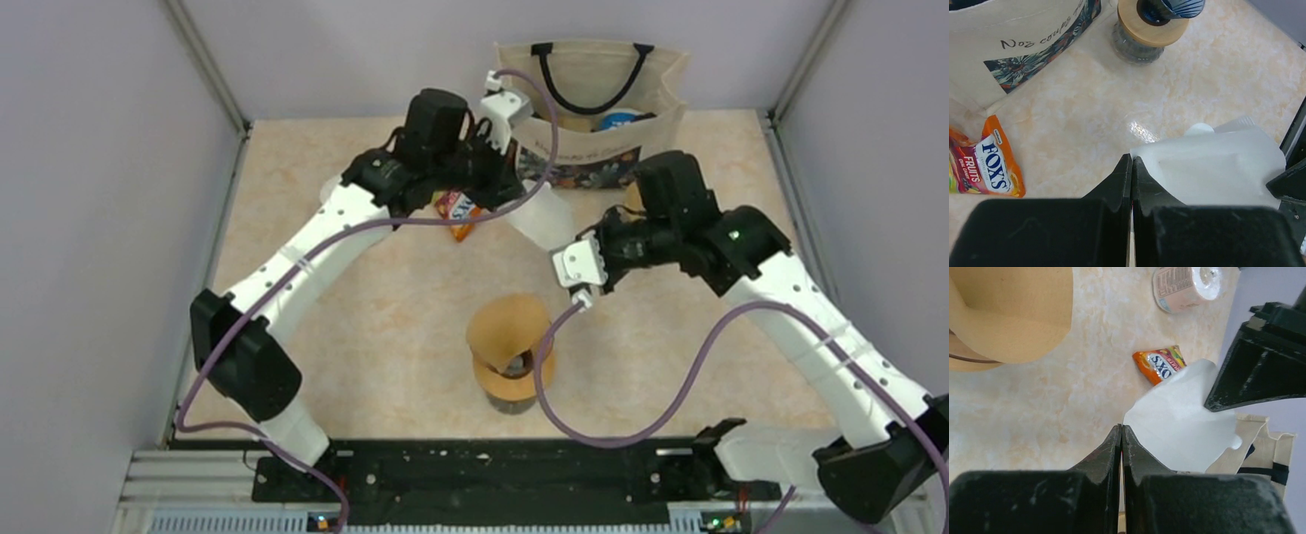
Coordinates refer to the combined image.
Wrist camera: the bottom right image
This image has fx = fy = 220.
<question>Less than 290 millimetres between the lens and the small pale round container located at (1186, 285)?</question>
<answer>No</answer>
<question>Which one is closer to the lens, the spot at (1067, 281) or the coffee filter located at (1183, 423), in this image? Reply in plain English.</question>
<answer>Measured from the camera, the closer of the spot at (1067, 281) and the coffee filter located at (1183, 423) is the spot at (1067, 281).</answer>
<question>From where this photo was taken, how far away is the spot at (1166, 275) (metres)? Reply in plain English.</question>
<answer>Measured from the camera, the spot at (1166, 275) is 0.458 metres away.</answer>
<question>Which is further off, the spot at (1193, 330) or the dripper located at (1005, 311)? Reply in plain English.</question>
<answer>Of the spot at (1193, 330) and the dripper located at (1005, 311), the more remote from the camera is the spot at (1193, 330).</answer>
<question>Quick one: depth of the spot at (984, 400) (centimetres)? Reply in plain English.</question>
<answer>The camera sees the spot at (984, 400) at a depth of 31.6 centimetres.</answer>
